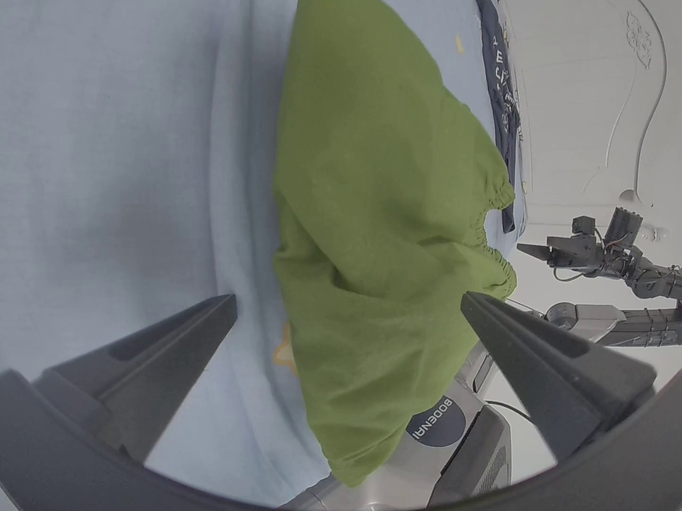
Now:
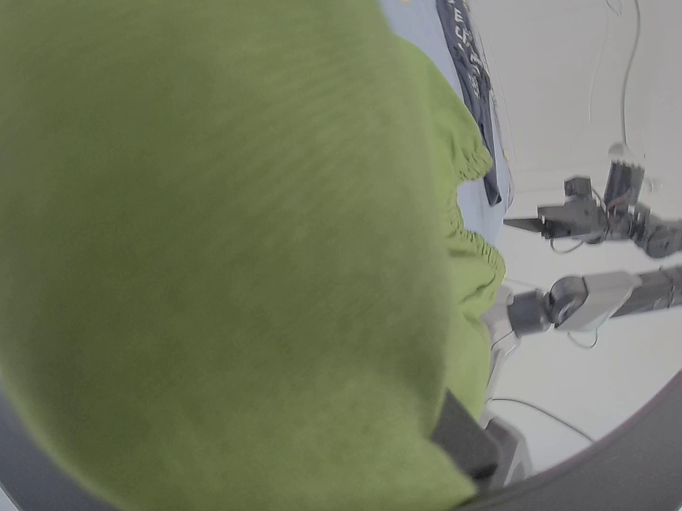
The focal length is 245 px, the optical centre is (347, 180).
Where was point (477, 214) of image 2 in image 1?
[493, 237]
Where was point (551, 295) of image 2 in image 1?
[546, 317]
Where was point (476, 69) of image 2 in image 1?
[508, 107]
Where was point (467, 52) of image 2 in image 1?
[503, 91]
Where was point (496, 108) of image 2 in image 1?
[521, 142]
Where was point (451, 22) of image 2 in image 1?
[493, 64]
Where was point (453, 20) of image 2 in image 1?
[495, 62]
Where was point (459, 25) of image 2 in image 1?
[499, 66]
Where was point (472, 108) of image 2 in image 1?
[501, 144]
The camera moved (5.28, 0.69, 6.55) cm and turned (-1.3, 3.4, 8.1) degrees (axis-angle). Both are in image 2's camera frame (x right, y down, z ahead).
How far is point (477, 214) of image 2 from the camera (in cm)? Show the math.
Match in image 1: (493, 237)
Lens distortion: too large to triangulate
Depth by eye ≈ 41.7 cm
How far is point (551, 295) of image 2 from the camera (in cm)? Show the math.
Match in image 1: (546, 317)
Lens distortion: too large to triangulate
Depth by eye ≈ 32.3 cm
